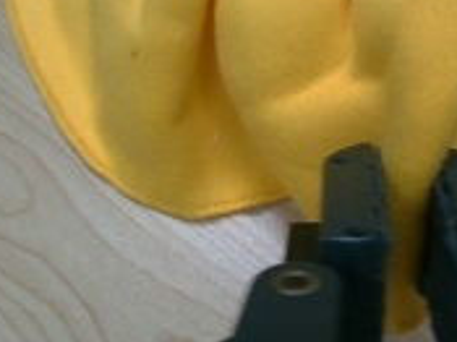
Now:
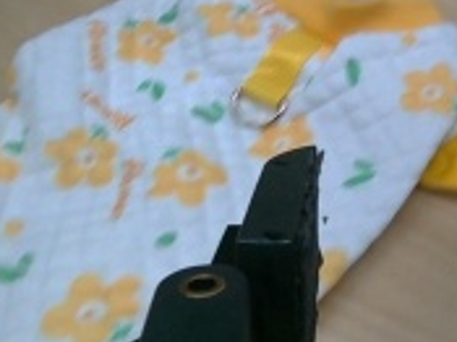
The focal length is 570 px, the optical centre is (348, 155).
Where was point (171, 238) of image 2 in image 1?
out of view
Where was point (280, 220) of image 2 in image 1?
on the gripper
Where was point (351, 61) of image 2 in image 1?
out of view
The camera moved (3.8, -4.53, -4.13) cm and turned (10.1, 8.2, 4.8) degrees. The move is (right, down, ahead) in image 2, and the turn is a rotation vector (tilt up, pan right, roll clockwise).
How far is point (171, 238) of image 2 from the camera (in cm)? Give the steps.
In image 1: out of view, so can't triangulate
Depth by eye ≈ 20.4 cm
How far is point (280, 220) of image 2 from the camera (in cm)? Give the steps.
In image 1: it moves with the camera, so can't triangulate
Depth by eye ≈ 7.8 cm
